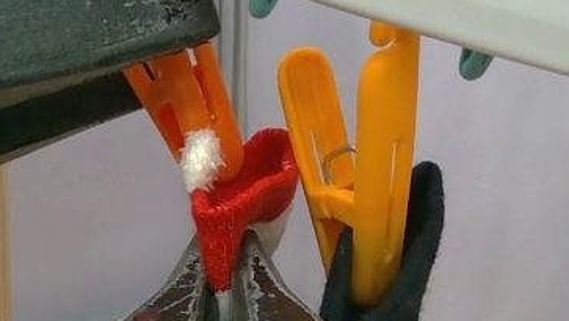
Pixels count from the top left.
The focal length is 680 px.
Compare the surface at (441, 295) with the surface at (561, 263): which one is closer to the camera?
surface at (561, 263)

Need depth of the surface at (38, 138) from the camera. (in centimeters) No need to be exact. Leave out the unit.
17

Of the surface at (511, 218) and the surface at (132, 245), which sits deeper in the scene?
surface at (132, 245)

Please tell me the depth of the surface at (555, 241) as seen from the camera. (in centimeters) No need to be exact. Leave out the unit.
58

